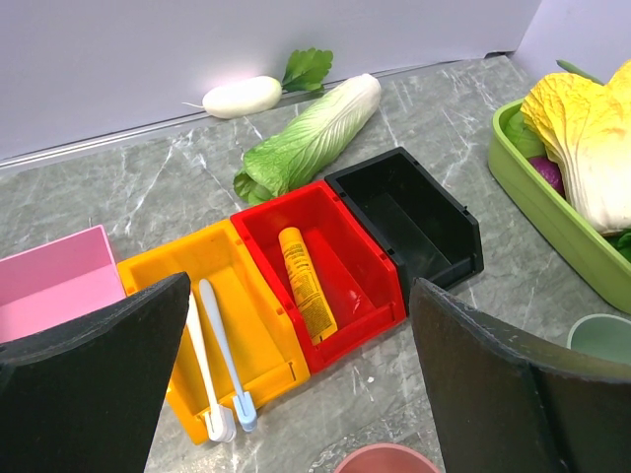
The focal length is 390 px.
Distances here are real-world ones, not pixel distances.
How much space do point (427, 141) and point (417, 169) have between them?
0.174 m

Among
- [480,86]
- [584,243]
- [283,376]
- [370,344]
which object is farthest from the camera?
[480,86]

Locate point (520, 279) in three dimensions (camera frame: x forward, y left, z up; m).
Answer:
(0.489, -0.262, -0.051)

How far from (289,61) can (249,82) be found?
73mm

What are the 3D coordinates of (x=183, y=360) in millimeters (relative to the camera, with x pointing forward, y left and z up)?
(376, 127, -119)

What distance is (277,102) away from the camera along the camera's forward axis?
2.115ft

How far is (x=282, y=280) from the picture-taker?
46.0 cm

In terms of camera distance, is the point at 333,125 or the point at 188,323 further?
the point at 333,125

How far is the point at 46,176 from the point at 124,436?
55.4cm

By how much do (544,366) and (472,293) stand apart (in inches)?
17.22

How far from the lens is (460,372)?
0.096 metres

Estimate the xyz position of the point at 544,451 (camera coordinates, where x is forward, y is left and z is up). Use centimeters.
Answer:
(6.5, -3.9, -3.6)

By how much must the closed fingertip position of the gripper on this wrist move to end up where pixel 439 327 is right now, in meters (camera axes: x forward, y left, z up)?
(-0.037, -0.043, -0.008)

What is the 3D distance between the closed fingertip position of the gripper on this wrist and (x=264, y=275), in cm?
23.4

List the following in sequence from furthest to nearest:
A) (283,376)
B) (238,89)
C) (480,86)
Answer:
(480,86)
(238,89)
(283,376)

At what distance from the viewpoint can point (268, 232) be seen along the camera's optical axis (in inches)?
18.05

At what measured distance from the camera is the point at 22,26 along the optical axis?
0.446 metres

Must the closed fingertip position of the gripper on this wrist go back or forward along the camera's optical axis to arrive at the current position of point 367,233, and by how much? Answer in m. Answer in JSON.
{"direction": "forward", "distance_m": 0.268}

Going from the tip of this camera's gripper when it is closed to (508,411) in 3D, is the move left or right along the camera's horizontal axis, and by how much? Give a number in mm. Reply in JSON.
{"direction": "right", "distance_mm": 43}

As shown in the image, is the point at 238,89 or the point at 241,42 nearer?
the point at 241,42

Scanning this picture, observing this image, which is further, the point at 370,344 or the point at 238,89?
the point at 238,89

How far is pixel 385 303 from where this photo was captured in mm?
423

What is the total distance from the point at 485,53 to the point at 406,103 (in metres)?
0.277

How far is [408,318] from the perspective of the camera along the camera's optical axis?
0.449 metres

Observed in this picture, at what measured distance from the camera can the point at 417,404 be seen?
0.395 m

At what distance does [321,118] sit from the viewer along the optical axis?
0.524 meters

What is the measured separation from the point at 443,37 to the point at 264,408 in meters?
0.716
